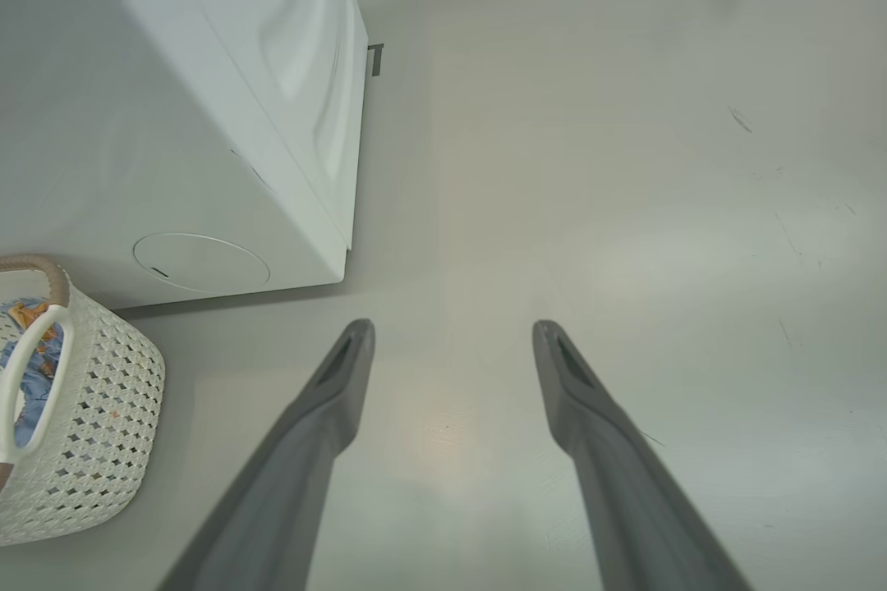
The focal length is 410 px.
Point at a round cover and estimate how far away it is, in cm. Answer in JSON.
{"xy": [199, 262], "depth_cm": 36.3}
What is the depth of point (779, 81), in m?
0.48
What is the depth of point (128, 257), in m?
0.35
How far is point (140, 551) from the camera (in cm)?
35.6
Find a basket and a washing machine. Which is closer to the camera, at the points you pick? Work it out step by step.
Basket: pixel (93, 410), depth ≈ 32.0 cm
Washing machine: pixel (157, 123), depth ≈ 23.3 cm
Depths: 23.3 < 32.0
Closer: washing machine
